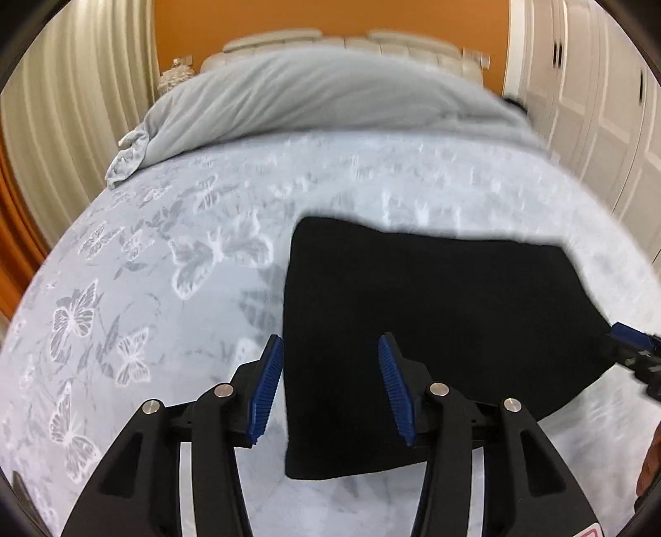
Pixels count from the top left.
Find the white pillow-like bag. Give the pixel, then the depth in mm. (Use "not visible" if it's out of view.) not visible
